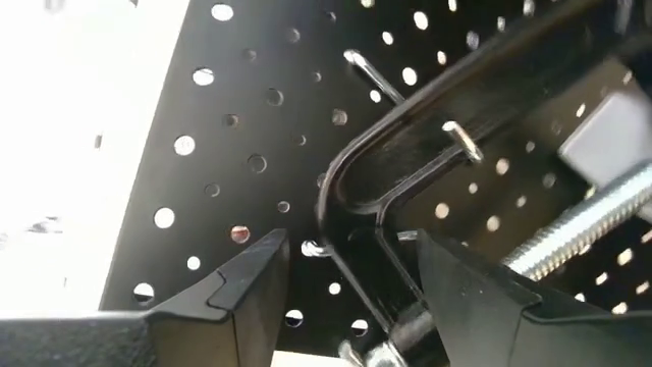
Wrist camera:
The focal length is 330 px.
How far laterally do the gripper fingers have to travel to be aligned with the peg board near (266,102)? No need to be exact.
left 3 centimetres
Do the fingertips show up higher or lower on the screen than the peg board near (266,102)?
lower
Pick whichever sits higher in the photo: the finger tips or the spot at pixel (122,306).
the finger tips
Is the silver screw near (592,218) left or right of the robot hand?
right
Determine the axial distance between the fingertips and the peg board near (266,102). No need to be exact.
2 centimetres
